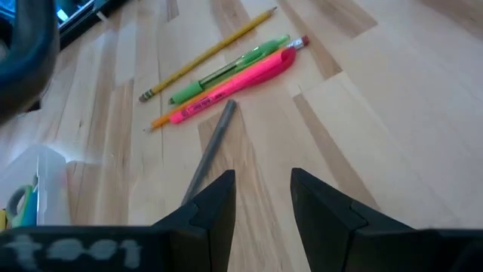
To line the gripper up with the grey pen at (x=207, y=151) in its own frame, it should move 4 cm left and 3 cm down.
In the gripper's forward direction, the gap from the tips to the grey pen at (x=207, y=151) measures 10 cm.
